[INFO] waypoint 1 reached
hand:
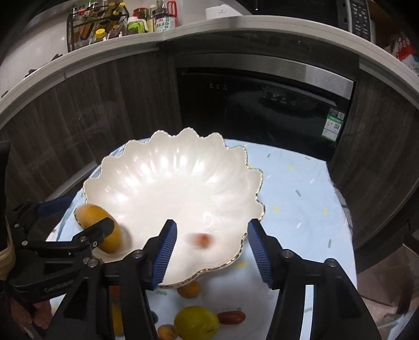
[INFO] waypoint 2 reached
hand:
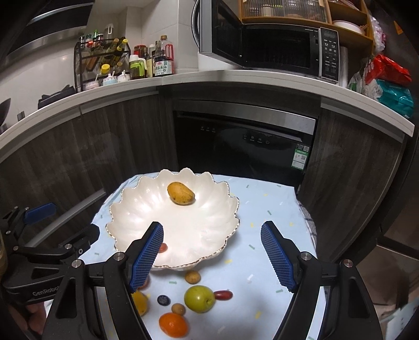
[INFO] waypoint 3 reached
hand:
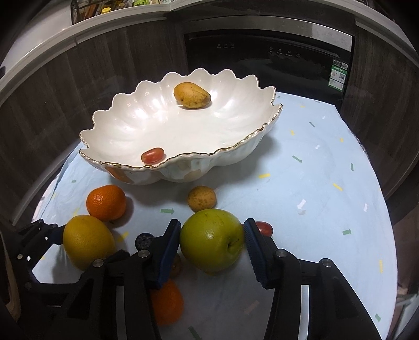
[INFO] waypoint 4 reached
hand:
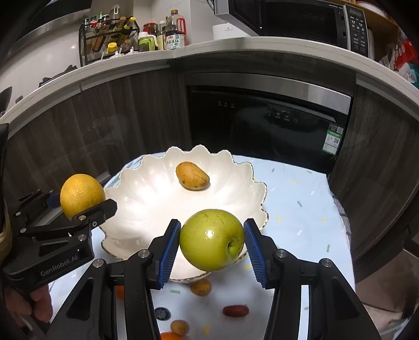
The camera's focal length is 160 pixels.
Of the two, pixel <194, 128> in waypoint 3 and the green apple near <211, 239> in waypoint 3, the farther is pixel <194, 128> in waypoint 3.
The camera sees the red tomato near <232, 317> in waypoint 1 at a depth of 13 cm.
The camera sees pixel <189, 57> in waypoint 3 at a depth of 51 cm.
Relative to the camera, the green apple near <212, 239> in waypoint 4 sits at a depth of 9 cm.
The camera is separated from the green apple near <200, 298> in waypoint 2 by 19 cm.
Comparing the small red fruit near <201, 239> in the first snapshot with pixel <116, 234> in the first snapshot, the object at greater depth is the small red fruit near <201, 239> in the first snapshot.
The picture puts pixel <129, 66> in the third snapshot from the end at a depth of 66 cm.
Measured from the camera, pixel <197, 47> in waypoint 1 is 39 cm away.
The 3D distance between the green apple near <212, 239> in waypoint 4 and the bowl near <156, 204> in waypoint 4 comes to 24 cm.
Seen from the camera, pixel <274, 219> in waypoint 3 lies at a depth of 14 cm.
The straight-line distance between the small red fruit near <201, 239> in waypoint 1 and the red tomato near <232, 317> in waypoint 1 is 11 cm.
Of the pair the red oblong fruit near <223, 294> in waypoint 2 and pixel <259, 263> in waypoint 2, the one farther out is pixel <259, 263> in waypoint 2.
